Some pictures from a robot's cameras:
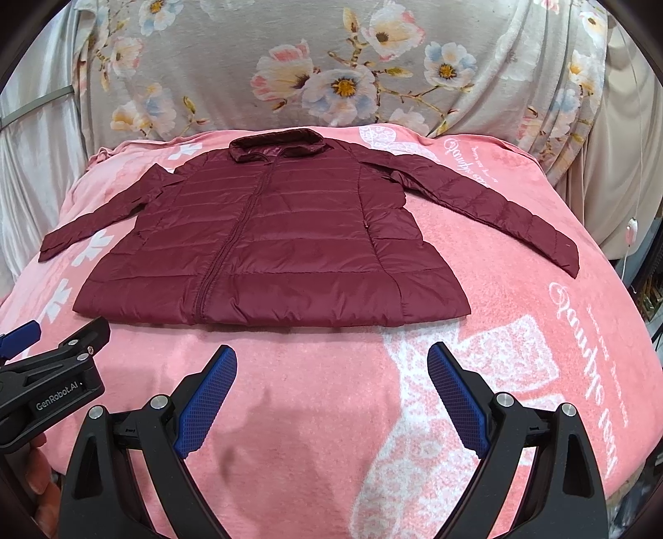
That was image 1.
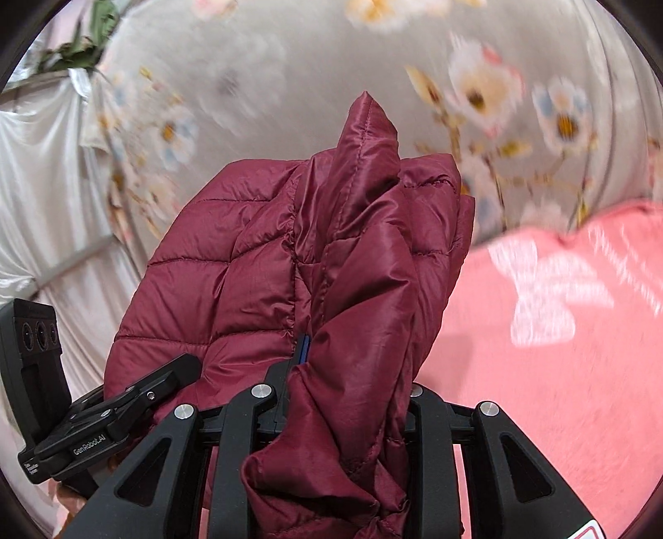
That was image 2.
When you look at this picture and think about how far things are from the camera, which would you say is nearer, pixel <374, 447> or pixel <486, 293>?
Pixel <374, 447>.
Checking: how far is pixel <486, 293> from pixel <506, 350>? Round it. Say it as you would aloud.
Thirteen centimetres.
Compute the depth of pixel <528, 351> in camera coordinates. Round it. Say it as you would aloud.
Twenty-six centimetres.
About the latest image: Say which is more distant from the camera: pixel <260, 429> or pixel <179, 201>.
Pixel <179, 201>.
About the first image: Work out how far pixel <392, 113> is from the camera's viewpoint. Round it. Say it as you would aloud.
Sixty-four centimetres.
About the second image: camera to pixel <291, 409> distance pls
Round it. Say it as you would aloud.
Seven centimetres.
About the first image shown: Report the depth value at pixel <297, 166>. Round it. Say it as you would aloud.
Fifty centimetres.
